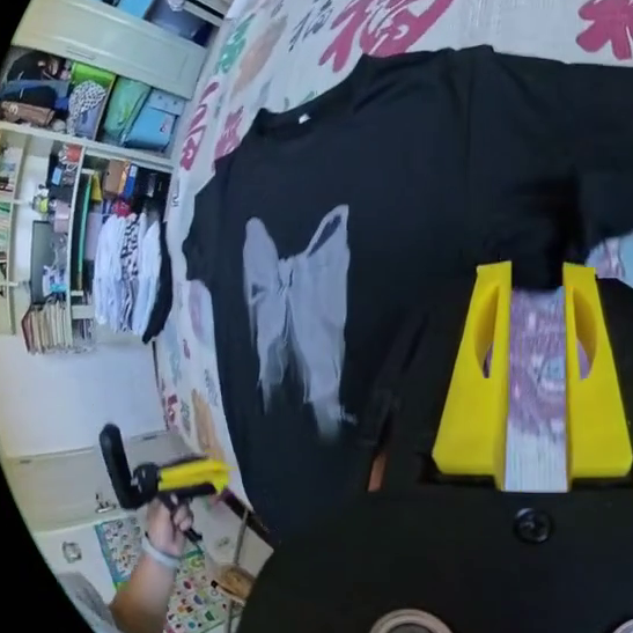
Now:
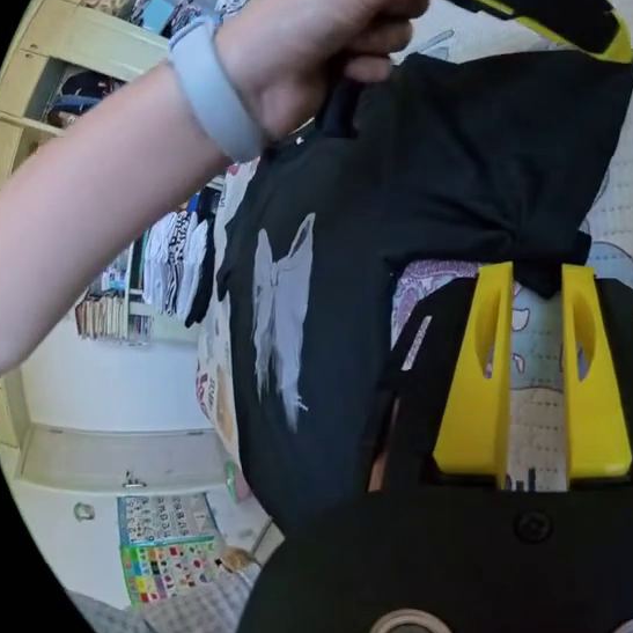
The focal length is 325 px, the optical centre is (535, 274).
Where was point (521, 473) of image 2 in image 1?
hidden
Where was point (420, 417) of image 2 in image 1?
on the gripper
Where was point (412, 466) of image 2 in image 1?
on the gripper
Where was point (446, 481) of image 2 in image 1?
on the gripper
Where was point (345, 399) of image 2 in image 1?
hidden
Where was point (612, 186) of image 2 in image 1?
out of view
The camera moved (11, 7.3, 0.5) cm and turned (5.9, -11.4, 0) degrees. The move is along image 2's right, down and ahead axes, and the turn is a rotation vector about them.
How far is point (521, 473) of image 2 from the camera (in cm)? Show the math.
Same point in image 1: hidden, so can't triangulate
Estimated depth ≈ 16.1 cm
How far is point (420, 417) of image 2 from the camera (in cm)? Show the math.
Same point in image 1: it moves with the camera, so can't triangulate
Estimated depth ≈ 6.6 cm
